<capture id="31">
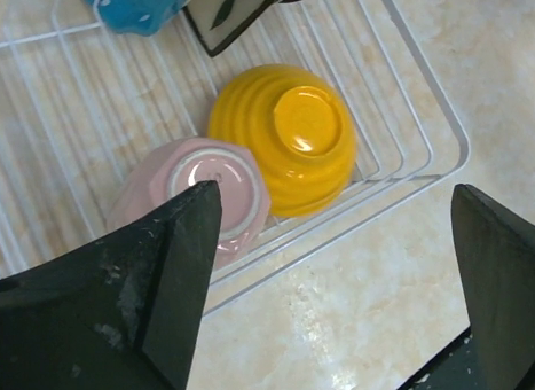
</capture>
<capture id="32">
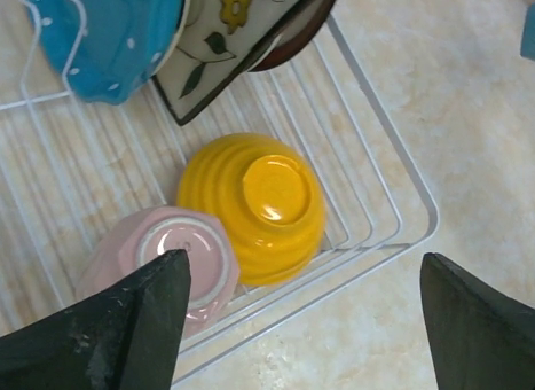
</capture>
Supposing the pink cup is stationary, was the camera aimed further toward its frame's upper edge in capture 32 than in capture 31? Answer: Yes
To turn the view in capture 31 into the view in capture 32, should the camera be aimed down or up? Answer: Up
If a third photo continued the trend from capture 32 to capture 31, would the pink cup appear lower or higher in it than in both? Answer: Higher
